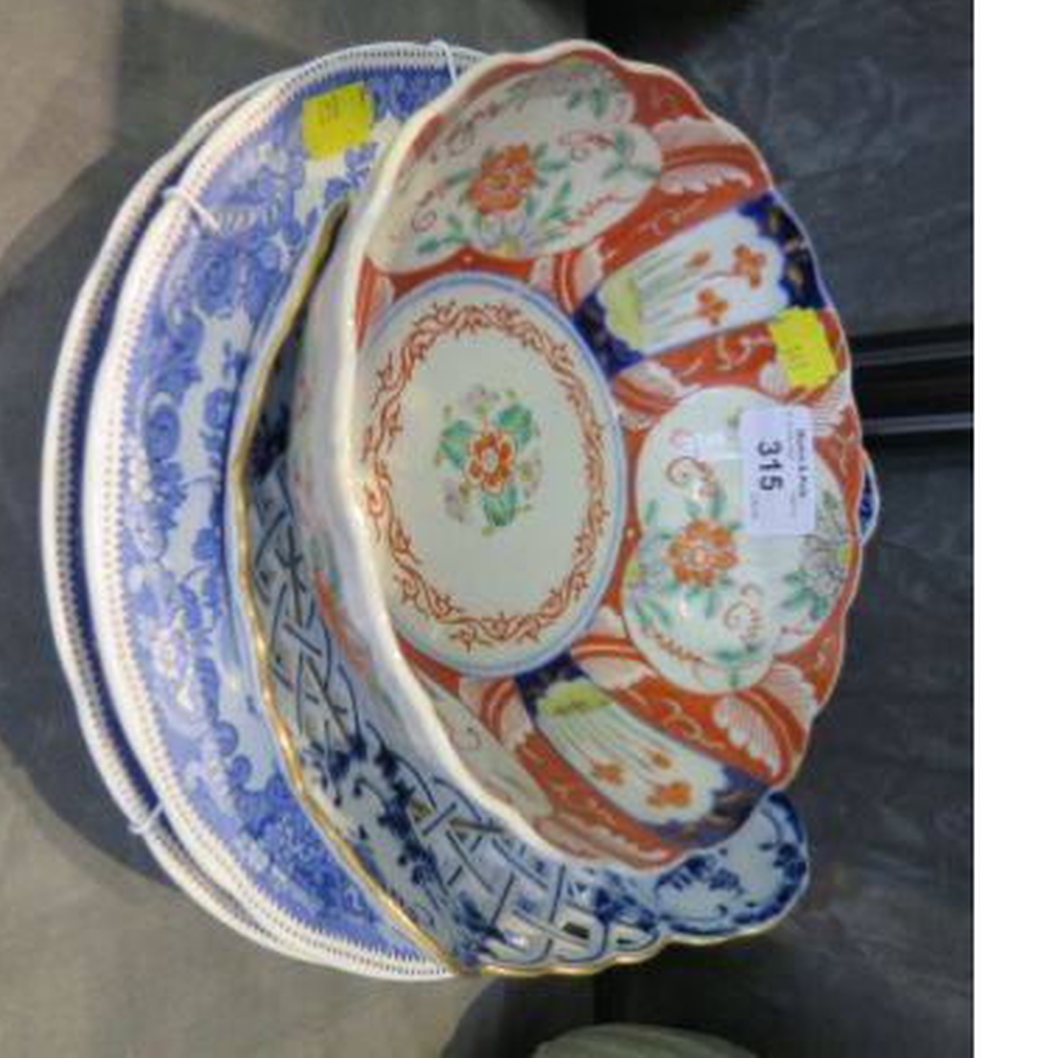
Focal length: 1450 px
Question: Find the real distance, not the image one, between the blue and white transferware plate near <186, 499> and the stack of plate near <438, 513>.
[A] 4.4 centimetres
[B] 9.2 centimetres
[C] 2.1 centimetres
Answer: B

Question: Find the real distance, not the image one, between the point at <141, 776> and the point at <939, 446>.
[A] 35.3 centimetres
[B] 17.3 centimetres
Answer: A

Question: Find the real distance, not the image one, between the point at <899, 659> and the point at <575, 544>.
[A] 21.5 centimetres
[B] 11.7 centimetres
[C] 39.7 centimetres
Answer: A

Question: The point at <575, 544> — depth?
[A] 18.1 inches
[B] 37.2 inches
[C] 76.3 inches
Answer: A

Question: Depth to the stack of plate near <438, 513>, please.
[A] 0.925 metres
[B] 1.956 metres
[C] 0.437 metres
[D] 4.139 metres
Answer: C

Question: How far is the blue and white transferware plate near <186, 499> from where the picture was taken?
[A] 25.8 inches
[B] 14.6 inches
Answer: B

